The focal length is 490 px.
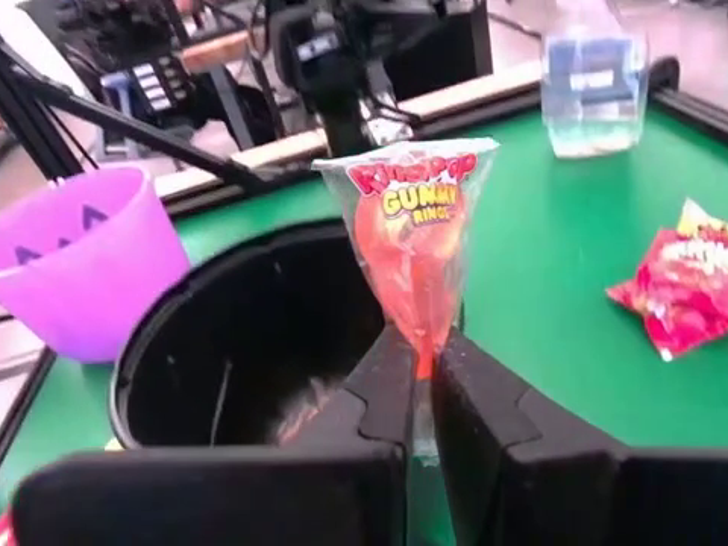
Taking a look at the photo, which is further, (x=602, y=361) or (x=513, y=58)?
(x=513, y=58)

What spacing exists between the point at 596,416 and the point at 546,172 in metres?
0.31

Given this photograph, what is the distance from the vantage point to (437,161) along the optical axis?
0.329ft

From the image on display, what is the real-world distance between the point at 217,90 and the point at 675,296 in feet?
6.48

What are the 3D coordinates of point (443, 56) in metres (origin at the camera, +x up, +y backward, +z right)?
(1.091, -2.474, 0.403)

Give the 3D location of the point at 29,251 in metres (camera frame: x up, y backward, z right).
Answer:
(0.022, -0.495, -0.334)

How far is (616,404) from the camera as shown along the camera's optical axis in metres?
0.30

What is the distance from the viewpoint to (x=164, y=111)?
1974mm

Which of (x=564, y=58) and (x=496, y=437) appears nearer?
(x=496, y=437)

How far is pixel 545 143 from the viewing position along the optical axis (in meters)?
0.59

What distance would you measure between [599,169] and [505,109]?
190 millimetres

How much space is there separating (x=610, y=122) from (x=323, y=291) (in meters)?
0.39

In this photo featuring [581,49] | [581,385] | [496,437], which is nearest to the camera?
[496,437]

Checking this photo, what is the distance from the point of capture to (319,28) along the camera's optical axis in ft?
1.39

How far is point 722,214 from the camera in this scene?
0.41m

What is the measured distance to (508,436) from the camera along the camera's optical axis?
6.2 centimetres

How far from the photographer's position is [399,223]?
0.10 meters

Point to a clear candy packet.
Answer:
(408, 241)
